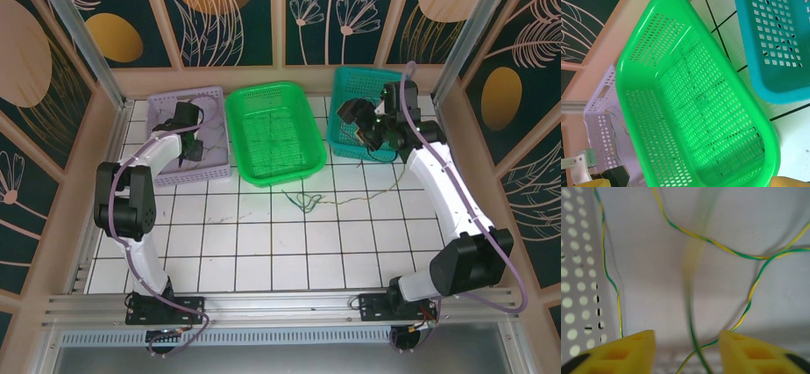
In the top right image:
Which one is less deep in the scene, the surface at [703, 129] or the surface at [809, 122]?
surface at [809, 122]
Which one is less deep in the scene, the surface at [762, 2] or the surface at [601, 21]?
surface at [762, 2]
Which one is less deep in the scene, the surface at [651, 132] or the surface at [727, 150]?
surface at [727, 150]
